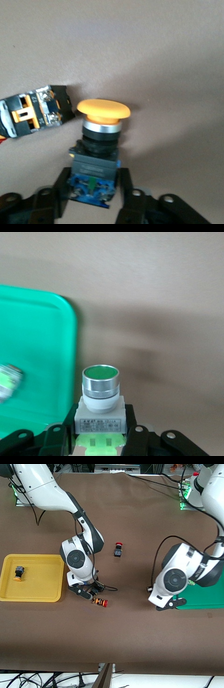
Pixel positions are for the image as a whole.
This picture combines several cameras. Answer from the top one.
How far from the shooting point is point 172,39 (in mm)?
141

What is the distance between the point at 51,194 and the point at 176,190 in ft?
0.343

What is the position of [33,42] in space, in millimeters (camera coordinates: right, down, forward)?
(-68, -60, 153)

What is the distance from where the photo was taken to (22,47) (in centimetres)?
15.5

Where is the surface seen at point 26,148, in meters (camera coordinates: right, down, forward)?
(-0.080, 0.034, 0.167)

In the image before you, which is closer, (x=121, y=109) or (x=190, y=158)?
(x=121, y=109)

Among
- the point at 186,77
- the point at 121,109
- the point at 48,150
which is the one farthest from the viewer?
the point at 48,150

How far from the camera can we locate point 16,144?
16.7 cm

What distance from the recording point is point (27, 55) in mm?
155

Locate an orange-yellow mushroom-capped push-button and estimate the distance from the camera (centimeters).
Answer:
(101, 139), 12.4 centimeters

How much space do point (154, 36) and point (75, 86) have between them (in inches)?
2.97

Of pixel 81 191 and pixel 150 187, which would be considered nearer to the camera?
pixel 81 191

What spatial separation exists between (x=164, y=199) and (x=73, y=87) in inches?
4.24

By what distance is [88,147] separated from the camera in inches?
4.99

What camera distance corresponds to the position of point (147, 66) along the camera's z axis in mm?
146

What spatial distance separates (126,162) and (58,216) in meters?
0.067

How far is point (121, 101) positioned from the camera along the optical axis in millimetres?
152

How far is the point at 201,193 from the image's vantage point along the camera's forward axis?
0.153 metres
